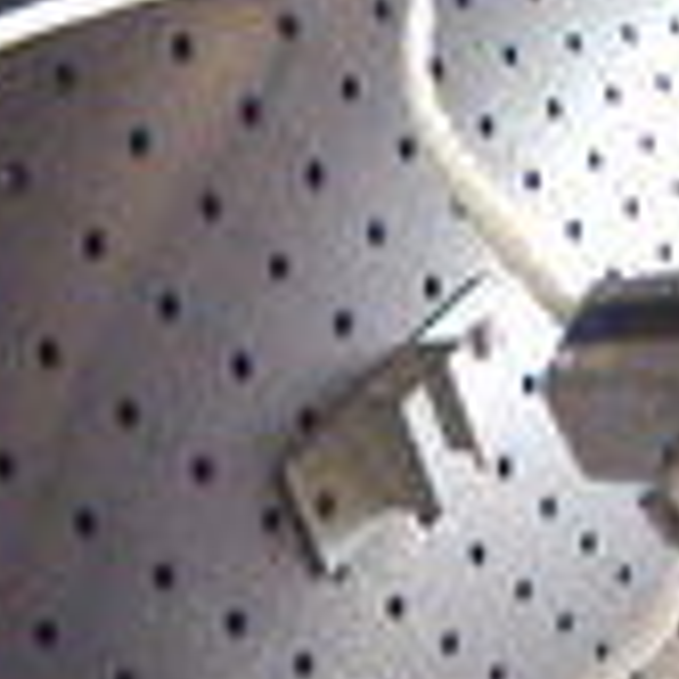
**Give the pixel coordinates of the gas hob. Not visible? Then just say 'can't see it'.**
can't see it

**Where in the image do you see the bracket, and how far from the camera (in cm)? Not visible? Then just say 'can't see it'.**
(x=396, y=437), 24 centimeters

